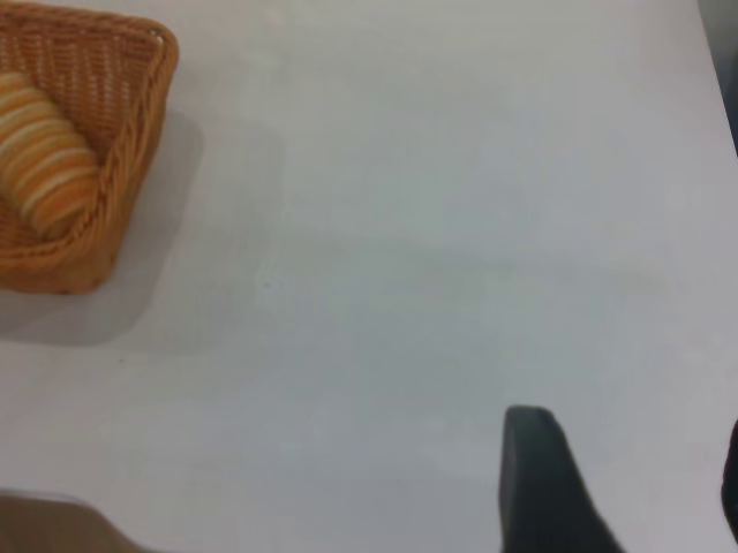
(1) Not the pixel distance, the real one: how far is point <497, 92> from point <451, 81>? Tell me briefly.
Solution: ~4.0 cm
(2) Not the pixel distance, the real one: how far is point <403, 408> from point <664, 353>? Tell me briefly.
Solution: ~18.4 cm
(3) Not the pixel distance, the real one: how far is point <505, 90> from point <326, 474>? Tell me briefly.
Solution: ~35.6 cm
